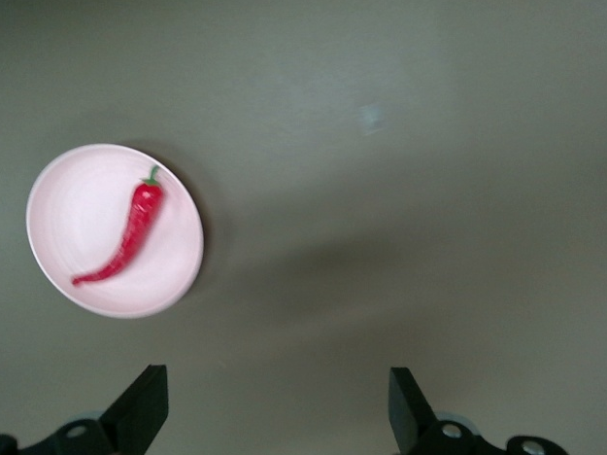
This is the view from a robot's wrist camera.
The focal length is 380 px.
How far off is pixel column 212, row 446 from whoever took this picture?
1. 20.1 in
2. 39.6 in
1
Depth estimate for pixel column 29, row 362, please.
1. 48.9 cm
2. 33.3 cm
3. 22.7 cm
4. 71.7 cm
1
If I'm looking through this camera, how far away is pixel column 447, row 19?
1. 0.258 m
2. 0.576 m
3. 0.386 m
3
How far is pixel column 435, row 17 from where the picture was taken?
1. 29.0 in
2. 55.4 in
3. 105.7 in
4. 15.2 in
4
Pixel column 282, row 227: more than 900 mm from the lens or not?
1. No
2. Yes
1
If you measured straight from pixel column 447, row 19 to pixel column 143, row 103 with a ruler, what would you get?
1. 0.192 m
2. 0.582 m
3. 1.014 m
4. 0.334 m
4
